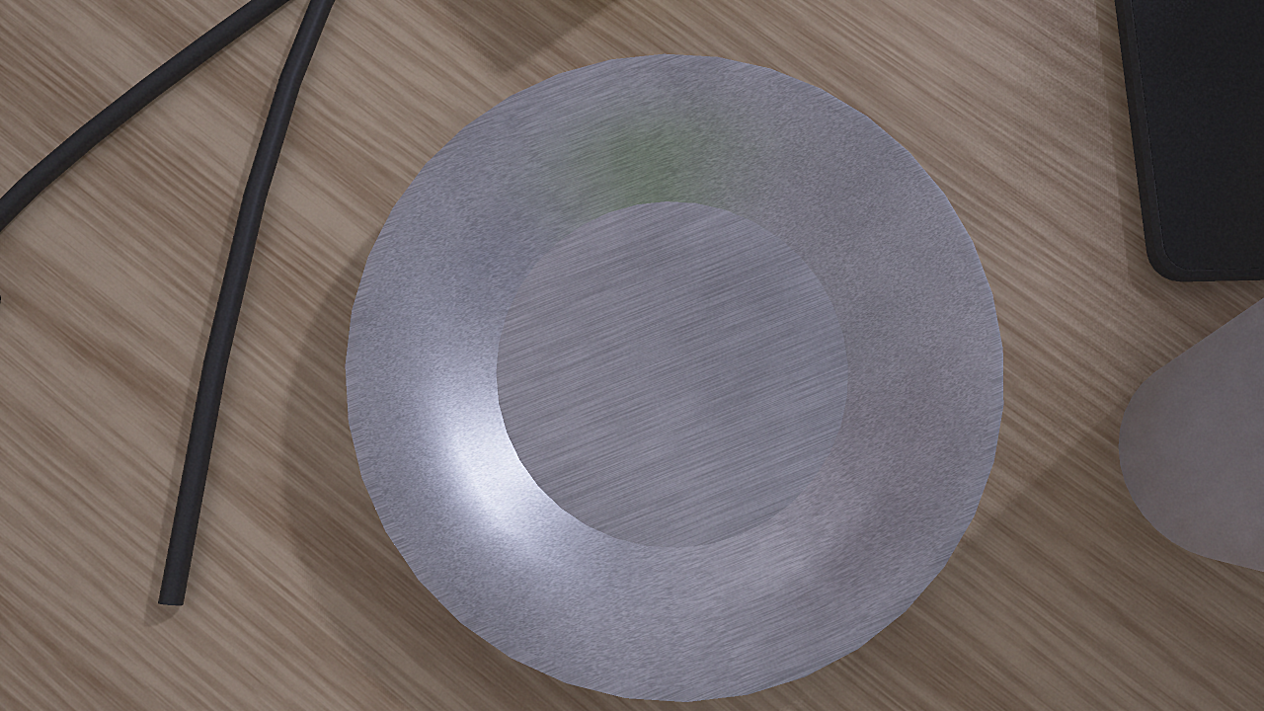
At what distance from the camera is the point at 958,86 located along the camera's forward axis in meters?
0.32

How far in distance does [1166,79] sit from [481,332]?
0.749 feet

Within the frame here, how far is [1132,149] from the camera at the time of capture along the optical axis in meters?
0.32

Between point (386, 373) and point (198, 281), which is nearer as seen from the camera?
point (386, 373)

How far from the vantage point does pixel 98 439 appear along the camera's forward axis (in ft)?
0.99

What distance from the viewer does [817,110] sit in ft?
0.99

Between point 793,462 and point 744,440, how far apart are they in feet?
0.05

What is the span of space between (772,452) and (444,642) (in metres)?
0.11

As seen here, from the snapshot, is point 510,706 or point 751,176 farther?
point 751,176

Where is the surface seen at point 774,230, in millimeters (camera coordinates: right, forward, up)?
(44, 310, 39)

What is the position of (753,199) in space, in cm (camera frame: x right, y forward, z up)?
(3.8, 31.0, 4.8)

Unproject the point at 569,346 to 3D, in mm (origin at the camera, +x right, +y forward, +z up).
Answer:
(-19, 303, 3)

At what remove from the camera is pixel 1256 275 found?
0.30 meters

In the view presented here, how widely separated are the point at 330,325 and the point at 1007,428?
0.21 metres

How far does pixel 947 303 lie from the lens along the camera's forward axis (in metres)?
0.29

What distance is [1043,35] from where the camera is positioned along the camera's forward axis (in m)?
0.33

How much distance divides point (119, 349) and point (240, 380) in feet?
0.13

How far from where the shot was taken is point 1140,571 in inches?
11.57

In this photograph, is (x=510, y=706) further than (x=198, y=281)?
No

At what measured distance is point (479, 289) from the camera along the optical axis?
0.30m

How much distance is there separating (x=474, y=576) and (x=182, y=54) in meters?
0.19
